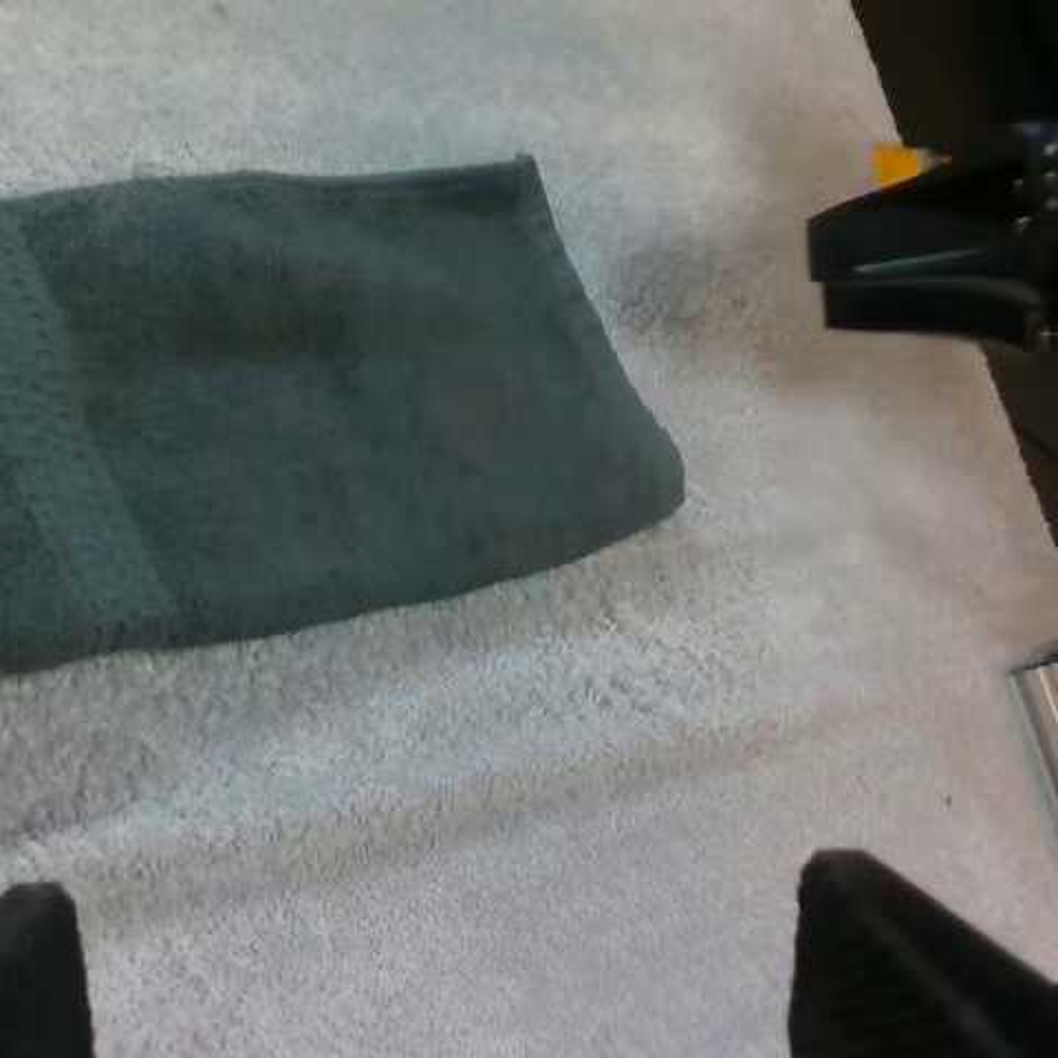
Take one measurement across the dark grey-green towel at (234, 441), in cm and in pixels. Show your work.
Real size ≈ 13.7 cm
Endpoints: (222, 174), (243, 636)
Size in pixels = √((243 − 222)² + (636 − 174)²) = 462 px
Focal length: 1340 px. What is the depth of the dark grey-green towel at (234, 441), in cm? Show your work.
Depth = focal length × real size ÷ size in pixels = 1340 × 13.7 ÷ 462 = 39.7 cm
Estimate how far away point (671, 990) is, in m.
0.418
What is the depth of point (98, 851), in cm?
32.5
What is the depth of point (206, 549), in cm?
36.1
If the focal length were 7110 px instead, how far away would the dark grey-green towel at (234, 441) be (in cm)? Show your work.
Depth = focal length × real size ÷ size in pixels = 7110 × 13.7 ÷ 462 = 210.8 cm
